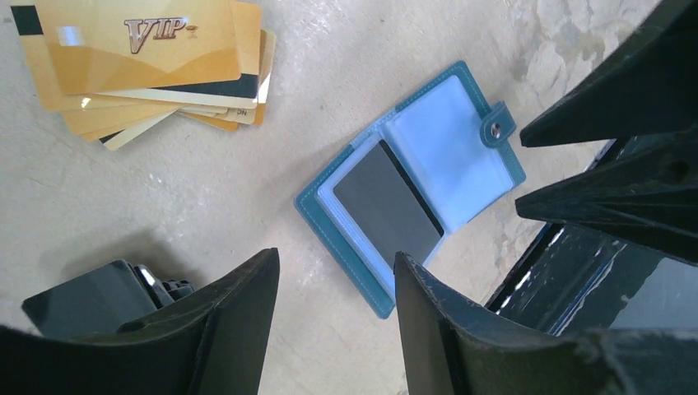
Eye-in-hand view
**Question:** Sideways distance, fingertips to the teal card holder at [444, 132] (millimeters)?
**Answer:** The left/right gap between the gripper fingers and the teal card holder at [444, 132] measures 70 millimeters to the right.

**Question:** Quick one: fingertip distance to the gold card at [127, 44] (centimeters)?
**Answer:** Right now, the gold card at [127, 44] is 14.8 centimeters from the gripper tips.

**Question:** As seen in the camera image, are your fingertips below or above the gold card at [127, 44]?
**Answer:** In the camera image, the fingertips are below the gold card at [127, 44].

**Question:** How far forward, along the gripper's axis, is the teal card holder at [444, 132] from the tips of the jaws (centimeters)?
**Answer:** Along the tool axis, the teal card holder at [444, 132] sits beyond the tool tip by 11.5 centimeters.

